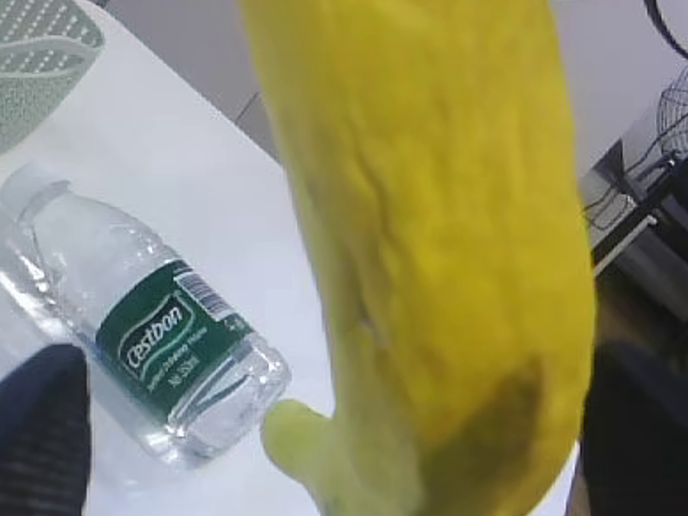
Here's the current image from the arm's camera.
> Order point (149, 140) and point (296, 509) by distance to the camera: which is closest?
point (296, 509)
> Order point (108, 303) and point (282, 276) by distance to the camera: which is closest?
point (108, 303)
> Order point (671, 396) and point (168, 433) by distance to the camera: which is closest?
point (671, 396)
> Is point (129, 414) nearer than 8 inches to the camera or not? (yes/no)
No.
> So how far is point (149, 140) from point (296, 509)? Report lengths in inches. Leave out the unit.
12.4
